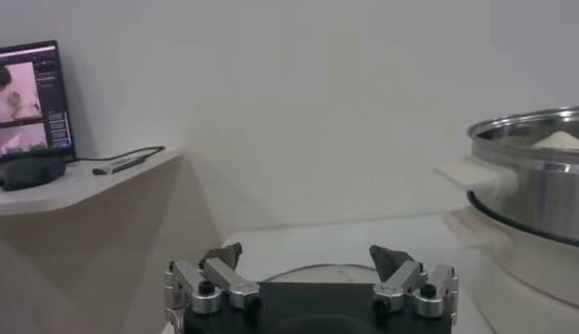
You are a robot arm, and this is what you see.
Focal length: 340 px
How much distance separates the camera from the steamer wall @ <559, 200>?
A: 132 millimeters
B: 255 millimeters
C: 68 millimeters
D: 492 millimeters
B: 255 millimeters
Tell me whether the spot at pixel <492, 270> is closer to the camera than the spot at pixel <133, 57>.
A: Yes
B: No
A: Yes
Report the depth value at the spot at pixel <390, 138>.
A: 677 millimeters
B: 1301 millimeters
A: 677 millimeters
What's the length of the vector from the steamer wall @ <559, 200> to the spot at pixel <563, 1>?
A: 1549 millimeters
B: 2628 millimeters
C: 538 millimeters
D: 913 millimeters
C: 538 millimeters
Which is farther away in this picture, the spot at pixel <563, 1> or the spot at pixel <188, 254>?
A: the spot at pixel <563, 1>
B: the spot at pixel <188, 254>
B: the spot at pixel <188, 254>
Give me the range from the camera to the spot at pixel <351, 150>.
A: 692 millimeters
B: 474 millimeters
A: 692 millimeters
